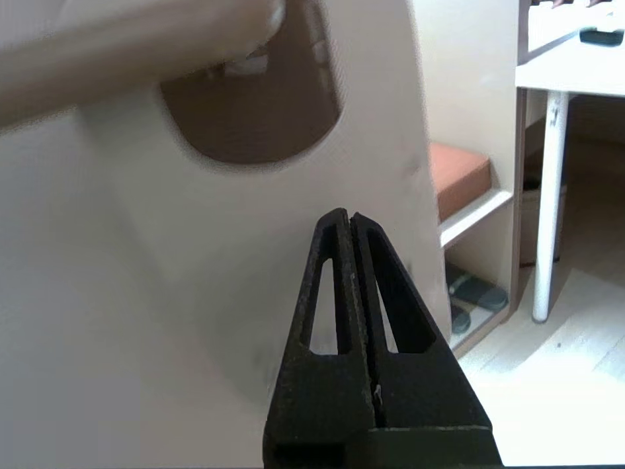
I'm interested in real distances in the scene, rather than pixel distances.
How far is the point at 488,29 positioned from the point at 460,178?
1.042 feet

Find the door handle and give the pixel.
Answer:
(84,50)

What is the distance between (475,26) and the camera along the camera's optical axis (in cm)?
92.5

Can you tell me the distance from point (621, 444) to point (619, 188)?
1091 millimetres

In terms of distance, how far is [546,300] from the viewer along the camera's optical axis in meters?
1.21

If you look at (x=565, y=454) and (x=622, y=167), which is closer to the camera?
(x=565, y=454)

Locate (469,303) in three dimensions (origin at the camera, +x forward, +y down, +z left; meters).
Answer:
(1.254, 0.201, -0.454)

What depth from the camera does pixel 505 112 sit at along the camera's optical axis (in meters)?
0.98

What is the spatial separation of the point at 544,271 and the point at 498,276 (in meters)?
0.13

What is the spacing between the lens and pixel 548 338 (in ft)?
3.94

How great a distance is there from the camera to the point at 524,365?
1.15 metres

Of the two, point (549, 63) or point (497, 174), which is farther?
point (497, 174)

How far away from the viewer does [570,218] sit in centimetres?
157.8

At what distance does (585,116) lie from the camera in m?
2.02

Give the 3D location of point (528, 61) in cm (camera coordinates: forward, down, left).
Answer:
(92.4, -36.8, -45.9)

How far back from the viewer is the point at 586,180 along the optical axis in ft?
5.75

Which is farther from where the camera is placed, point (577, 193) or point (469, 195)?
point (577, 193)

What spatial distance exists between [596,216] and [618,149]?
54.4 centimetres

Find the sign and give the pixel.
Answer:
(256,210)
